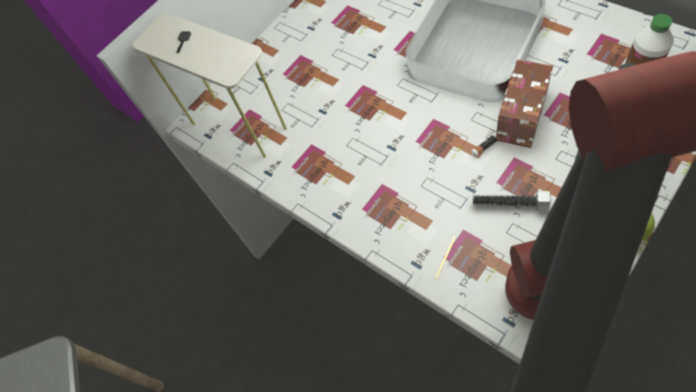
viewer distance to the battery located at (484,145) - 0.984 metres.
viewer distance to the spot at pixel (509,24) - 1.128 metres.
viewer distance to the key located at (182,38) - 0.936 metres.
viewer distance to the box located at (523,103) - 0.939 metres.
